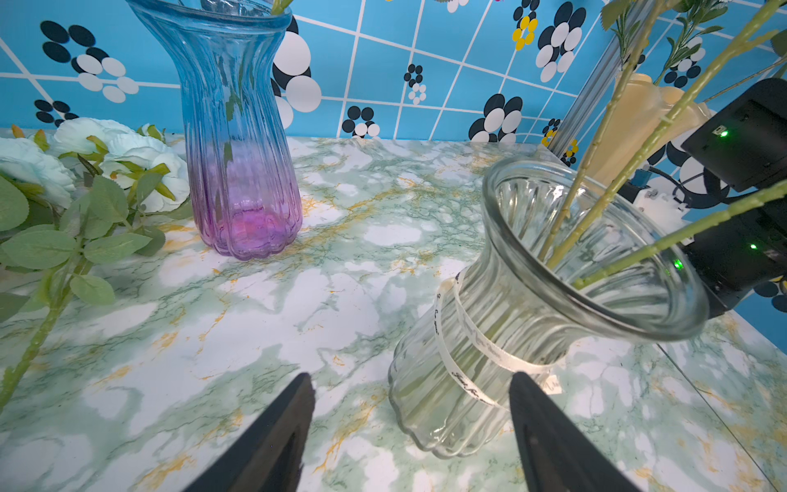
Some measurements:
**Question:** Break down the path from the hand to the thick green stem at (662, 243) into its three gripper-frame parts. (in mm)
**Answer:** Right: 120mm, up: 25mm and forward: 50mm.

